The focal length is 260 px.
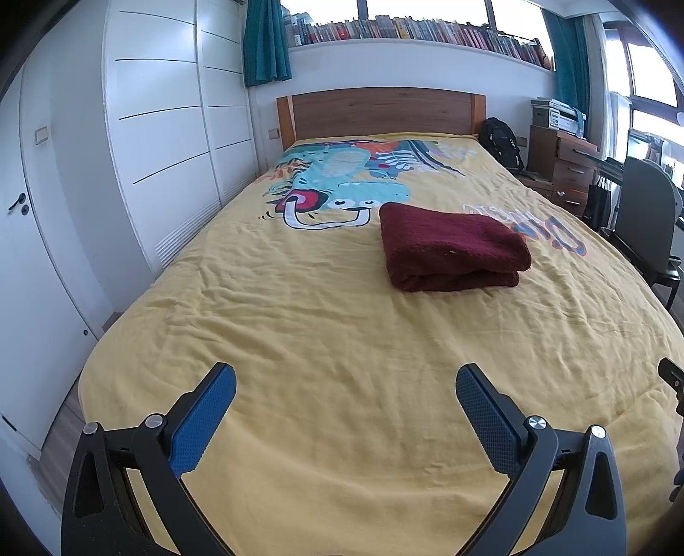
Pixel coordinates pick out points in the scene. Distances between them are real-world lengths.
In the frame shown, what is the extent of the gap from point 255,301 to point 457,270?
14.19 inches

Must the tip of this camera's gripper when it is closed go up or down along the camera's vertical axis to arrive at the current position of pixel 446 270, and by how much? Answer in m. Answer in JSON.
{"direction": "up", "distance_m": 0.063}

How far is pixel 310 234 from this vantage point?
0.65 meters

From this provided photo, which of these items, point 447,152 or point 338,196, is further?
point 447,152

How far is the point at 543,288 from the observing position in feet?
1.32

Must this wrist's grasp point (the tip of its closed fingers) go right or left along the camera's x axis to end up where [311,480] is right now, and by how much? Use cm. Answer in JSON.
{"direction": "left", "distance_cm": 3.4}

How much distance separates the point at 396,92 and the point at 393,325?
1850mm

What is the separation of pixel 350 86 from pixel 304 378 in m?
1.98

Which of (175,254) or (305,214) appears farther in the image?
(175,254)

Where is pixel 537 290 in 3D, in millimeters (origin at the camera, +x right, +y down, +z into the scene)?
(366, 4, 404)

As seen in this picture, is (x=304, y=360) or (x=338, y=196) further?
(x=338, y=196)

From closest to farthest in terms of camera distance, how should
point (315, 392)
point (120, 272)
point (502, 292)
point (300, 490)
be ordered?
point (300, 490)
point (315, 392)
point (502, 292)
point (120, 272)

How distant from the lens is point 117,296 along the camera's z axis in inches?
42.72

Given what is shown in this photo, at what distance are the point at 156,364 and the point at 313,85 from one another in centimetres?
201.3

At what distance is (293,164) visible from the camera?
135.2cm

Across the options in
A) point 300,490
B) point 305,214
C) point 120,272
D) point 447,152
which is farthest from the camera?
point 447,152

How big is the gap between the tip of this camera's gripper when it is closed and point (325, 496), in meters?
0.19

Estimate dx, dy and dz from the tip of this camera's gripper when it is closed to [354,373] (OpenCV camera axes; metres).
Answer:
(0.013, 0.077, 0.204)

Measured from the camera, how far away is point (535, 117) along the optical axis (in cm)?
138.1

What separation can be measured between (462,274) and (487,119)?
6.078ft

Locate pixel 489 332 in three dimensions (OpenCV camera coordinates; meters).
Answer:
(0.217, 0.067, 0.350)

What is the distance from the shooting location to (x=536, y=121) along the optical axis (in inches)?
54.44

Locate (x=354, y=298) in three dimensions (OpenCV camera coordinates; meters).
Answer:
(0.017, 0.018, 0.443)

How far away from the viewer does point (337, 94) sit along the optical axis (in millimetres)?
1539

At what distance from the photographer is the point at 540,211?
74.1cm

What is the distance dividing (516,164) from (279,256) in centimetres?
185.2

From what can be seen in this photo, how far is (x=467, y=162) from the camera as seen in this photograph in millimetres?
1263
